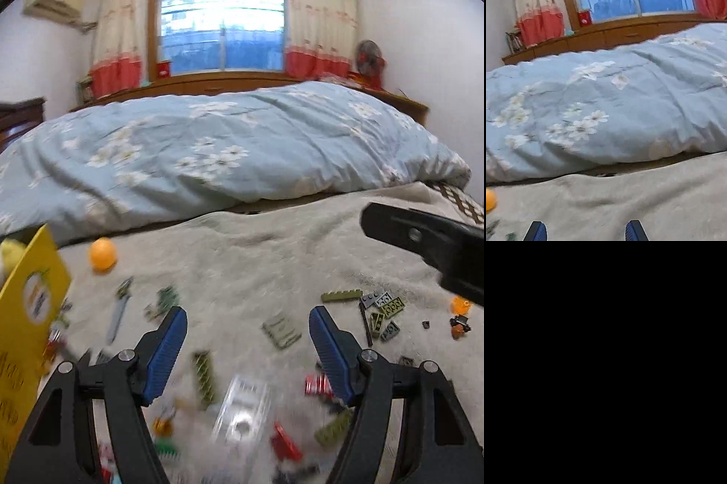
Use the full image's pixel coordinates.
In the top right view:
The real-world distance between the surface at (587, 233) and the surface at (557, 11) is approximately 2.417 m.
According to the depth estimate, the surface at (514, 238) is 0.249 m from the camera.
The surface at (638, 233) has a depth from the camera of 0.096 m.
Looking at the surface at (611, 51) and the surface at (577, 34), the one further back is the surface at (577, 34).
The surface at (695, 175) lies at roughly 0.303 m from the camera.
